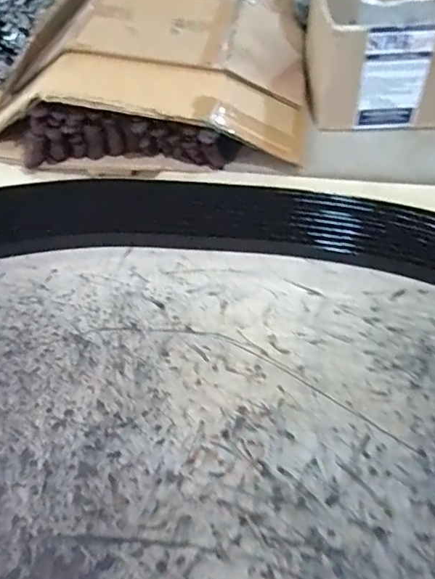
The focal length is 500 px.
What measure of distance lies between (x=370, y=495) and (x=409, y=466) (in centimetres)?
7.2

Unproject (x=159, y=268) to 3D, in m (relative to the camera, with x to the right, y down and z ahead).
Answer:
(-0.108, -0.039, 0.949)

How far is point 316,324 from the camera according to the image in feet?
2.83

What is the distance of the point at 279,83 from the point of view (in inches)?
50.58

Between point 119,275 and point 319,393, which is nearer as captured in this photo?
point 319,393

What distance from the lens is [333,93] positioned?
1.21 metres

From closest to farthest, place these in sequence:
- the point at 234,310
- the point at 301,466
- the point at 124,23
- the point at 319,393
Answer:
the point at 301,466 → the point at 319,393 → the point at 234,310 → the point at 124,23

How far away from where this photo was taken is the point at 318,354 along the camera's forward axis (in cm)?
82.0

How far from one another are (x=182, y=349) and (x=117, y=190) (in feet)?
1.28

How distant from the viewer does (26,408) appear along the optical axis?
75.4cm

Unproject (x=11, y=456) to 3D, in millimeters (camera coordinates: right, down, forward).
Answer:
(-292, 239, 707)

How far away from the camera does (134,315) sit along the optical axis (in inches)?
34.40

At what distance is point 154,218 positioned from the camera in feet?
3.33

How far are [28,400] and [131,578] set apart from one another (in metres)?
0.31

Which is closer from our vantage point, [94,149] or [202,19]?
[94,149]

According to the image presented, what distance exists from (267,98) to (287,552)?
98.5 cm

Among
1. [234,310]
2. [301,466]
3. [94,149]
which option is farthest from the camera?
[94,149]

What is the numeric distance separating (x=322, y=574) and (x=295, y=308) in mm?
426

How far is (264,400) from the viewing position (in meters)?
0.76

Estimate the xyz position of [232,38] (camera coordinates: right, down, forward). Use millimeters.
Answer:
(39, -633, 1322)

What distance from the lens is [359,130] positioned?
4.067ft

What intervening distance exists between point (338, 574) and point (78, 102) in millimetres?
984

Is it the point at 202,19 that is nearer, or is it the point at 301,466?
the point at 301,466
